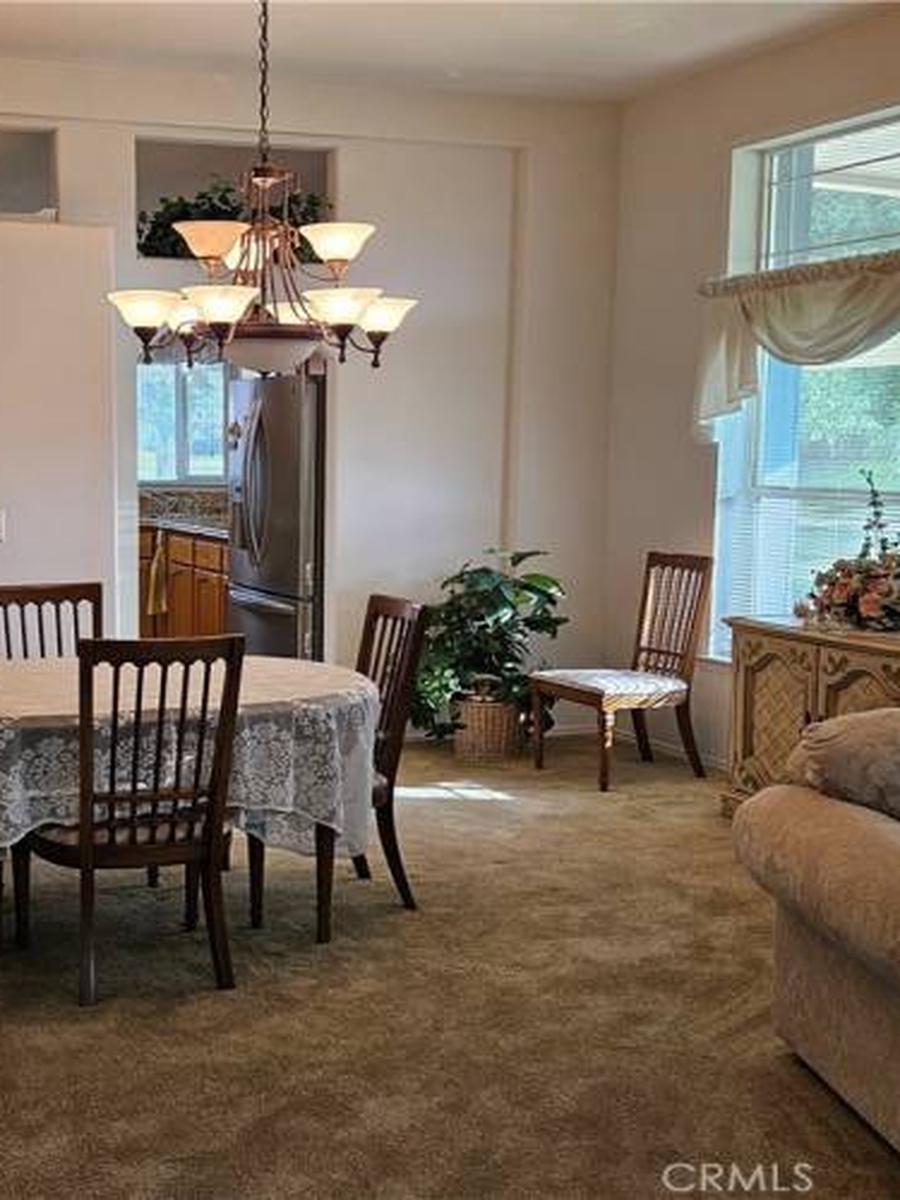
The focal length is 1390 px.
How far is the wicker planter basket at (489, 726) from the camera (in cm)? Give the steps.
Edges: (477, 696), (477, 763)
True size ≈ 29.7 cm
Size in pixels = 763 − 696 = 67 px
Distance = focal length × true size ÷ size in pixels = 1390 × 29.7 ÷ 67 = 616.2 cm
